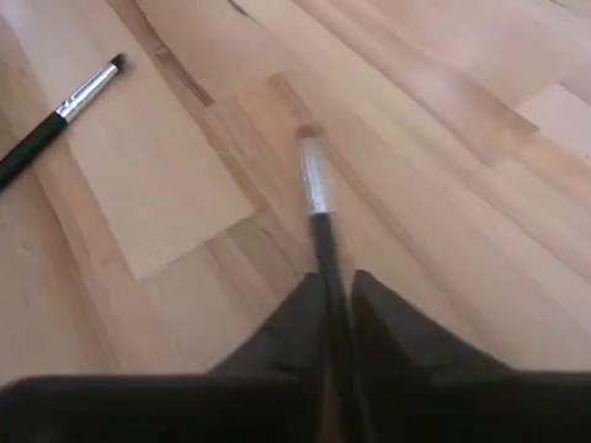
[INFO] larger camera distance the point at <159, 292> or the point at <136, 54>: The point at <136, 54>.
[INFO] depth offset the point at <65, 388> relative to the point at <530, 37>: -6cm.
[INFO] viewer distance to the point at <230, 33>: 10cm.
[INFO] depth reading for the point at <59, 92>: 9cm.
